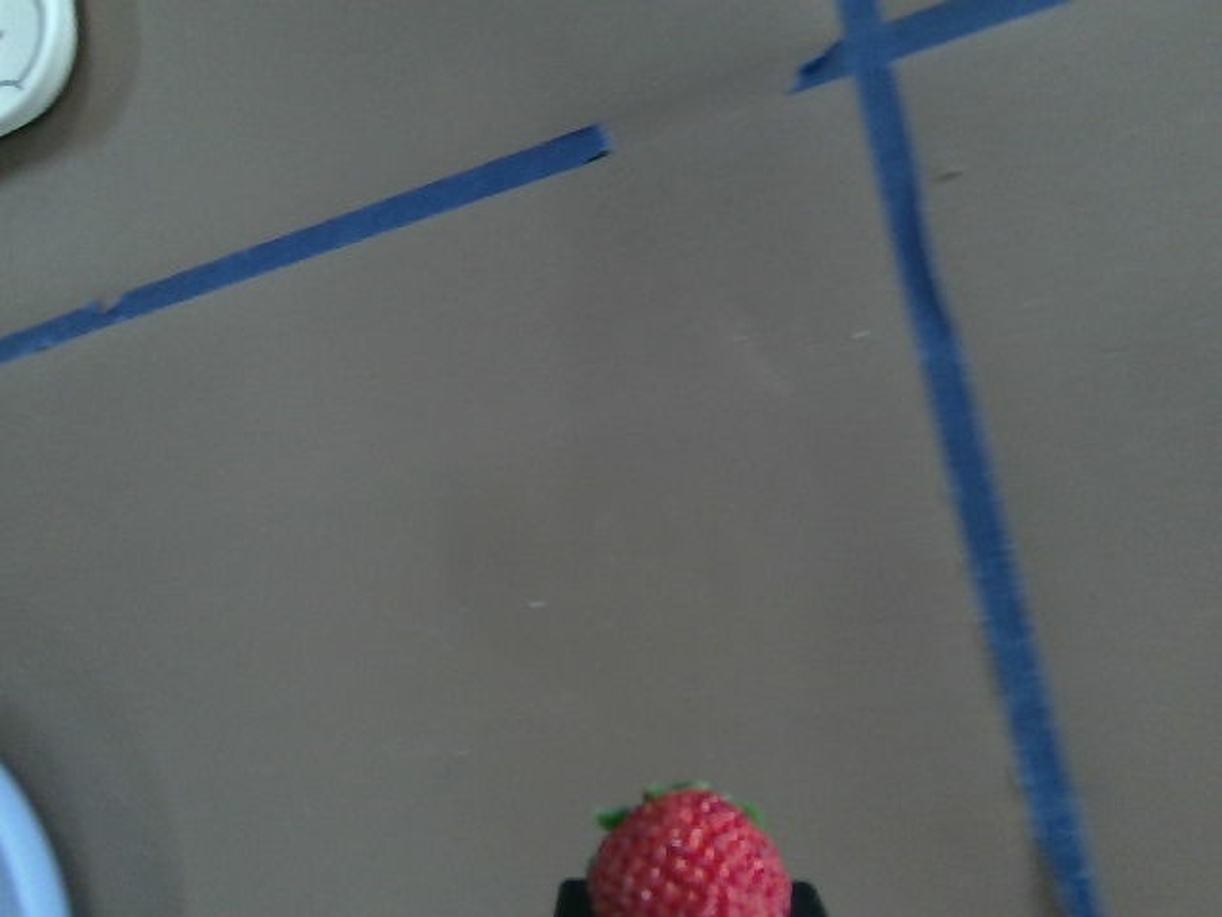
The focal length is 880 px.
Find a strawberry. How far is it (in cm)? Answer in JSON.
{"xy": [684, 854], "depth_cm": 12.3}
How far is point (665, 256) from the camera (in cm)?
24.1
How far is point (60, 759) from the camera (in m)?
0.305
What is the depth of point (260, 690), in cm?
28.1
